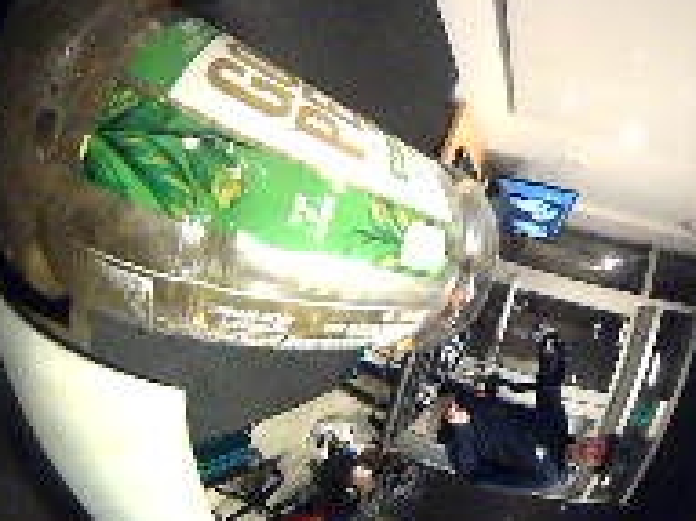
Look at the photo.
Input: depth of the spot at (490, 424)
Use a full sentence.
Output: The spot at (490, 424) appears at a camera distance of 123.6 centimeters.
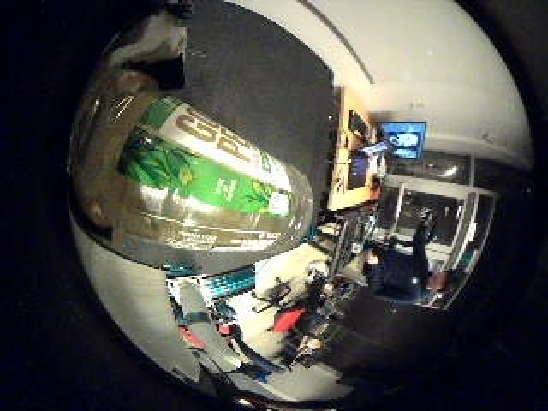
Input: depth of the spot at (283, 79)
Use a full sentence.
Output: The spot at (283, 79) appears at a camera distance of 40.8 centimeters.
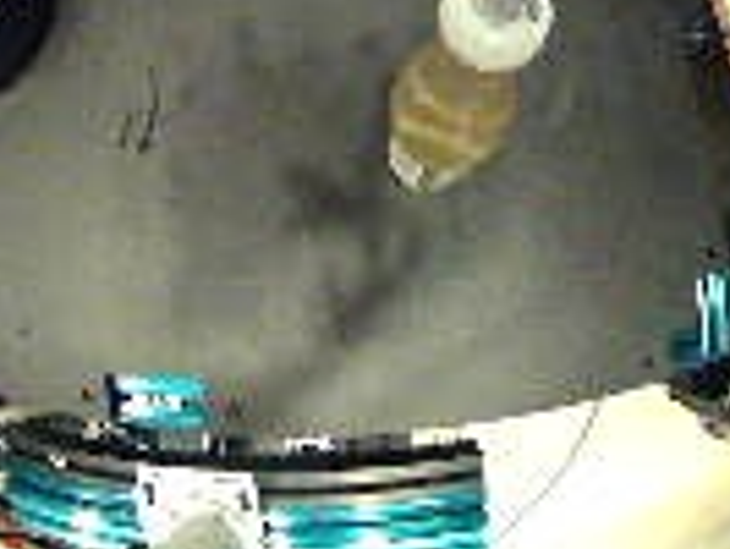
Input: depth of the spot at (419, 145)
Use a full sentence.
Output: The spot at (419, 145) appears at a camera distance of 23.4 centimeters.
